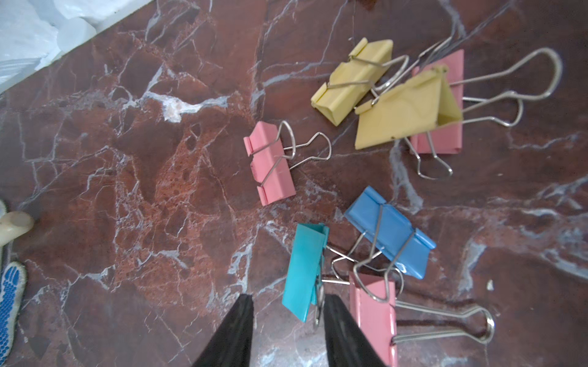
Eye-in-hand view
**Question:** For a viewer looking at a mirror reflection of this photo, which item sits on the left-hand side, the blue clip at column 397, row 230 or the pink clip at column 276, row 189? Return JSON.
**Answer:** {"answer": "the blue clip"}

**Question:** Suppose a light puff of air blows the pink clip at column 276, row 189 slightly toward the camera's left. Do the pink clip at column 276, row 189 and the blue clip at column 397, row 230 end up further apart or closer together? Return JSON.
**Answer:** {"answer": "further apart"}

